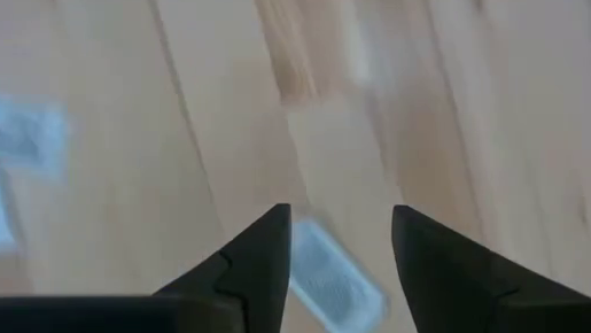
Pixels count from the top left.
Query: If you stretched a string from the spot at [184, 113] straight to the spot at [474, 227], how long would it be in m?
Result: 0.152 meters
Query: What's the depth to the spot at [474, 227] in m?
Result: 0.182 meters
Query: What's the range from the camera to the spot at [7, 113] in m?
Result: 0.177 meters
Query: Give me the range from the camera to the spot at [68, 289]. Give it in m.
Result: 0.185 meters
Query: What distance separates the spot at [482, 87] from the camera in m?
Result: 0.176 meters
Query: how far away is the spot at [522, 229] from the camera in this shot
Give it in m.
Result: 0.182 meters
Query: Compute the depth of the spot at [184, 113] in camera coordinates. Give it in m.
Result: 0.177 meters
